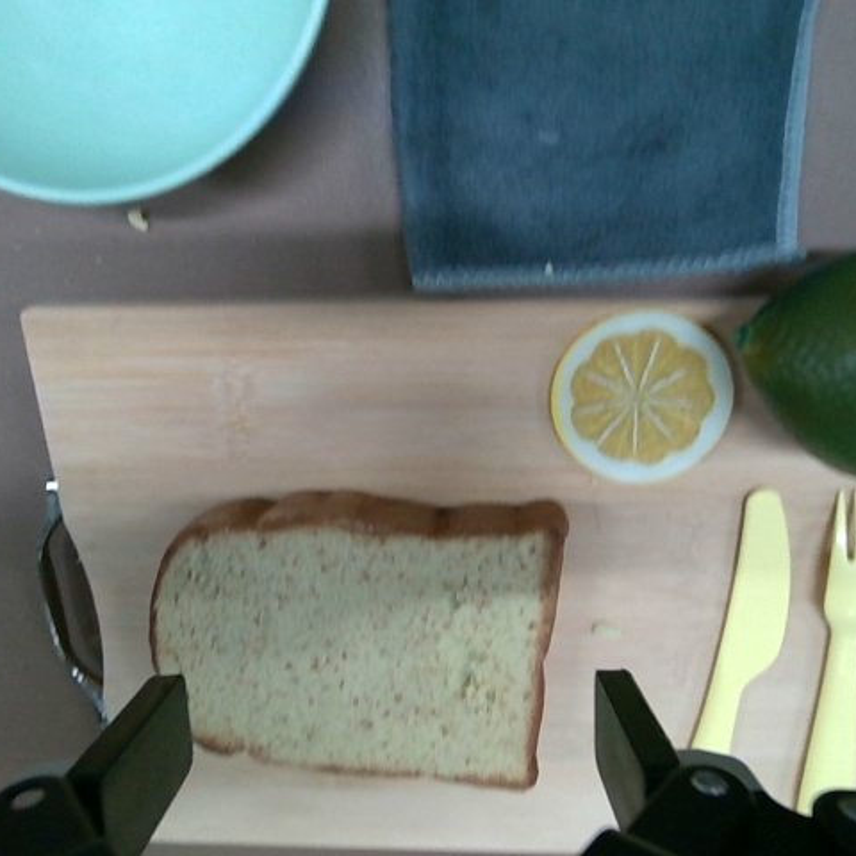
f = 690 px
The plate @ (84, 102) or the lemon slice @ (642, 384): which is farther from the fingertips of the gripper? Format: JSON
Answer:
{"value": "plate"}
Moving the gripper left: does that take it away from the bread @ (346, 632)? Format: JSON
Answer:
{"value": false}
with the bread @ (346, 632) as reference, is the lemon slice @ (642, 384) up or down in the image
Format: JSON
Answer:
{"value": "up"}
